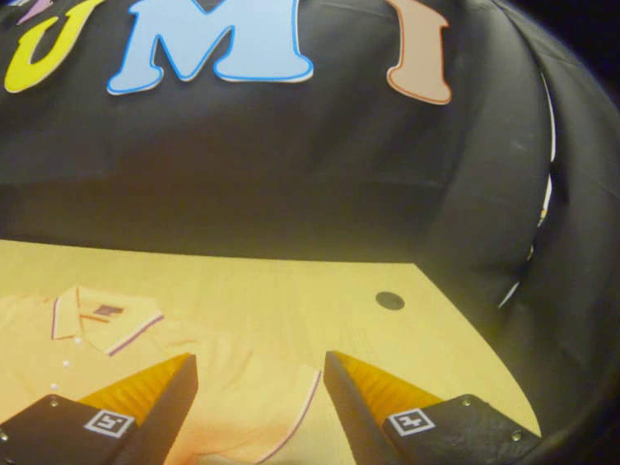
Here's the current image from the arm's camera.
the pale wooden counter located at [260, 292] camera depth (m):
0.39
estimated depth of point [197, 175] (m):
0.39
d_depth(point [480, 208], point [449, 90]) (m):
0.11
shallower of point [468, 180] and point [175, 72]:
point [175, 72]
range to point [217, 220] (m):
0.43
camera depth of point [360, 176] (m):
0.44
